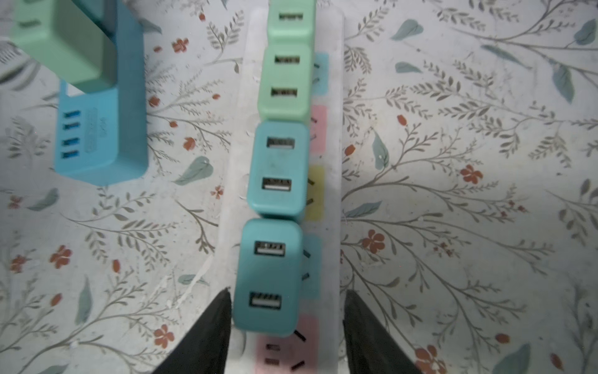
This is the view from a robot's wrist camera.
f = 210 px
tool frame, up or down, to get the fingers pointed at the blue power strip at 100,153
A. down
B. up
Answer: B
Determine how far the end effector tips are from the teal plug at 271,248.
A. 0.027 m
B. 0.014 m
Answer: A
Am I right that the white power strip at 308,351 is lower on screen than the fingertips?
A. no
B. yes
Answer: B
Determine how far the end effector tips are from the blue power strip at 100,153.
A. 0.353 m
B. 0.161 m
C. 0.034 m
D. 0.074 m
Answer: B
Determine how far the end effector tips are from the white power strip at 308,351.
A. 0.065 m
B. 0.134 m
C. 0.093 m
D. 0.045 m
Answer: D
